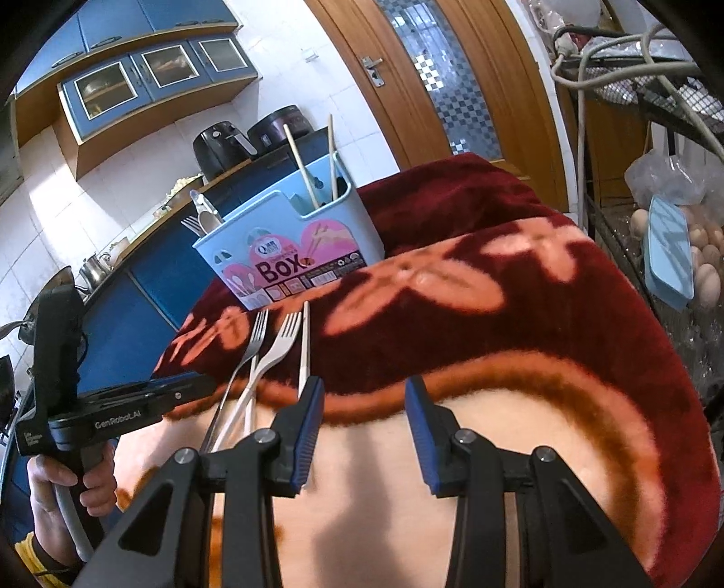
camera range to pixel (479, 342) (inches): 5.8
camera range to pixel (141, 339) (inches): 22.8
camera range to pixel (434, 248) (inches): 9.2
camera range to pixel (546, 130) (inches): 33.9
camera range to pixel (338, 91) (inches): 43.1
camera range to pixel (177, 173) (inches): 41.1
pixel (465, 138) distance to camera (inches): 43.1
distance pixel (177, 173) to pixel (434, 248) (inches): 57.3
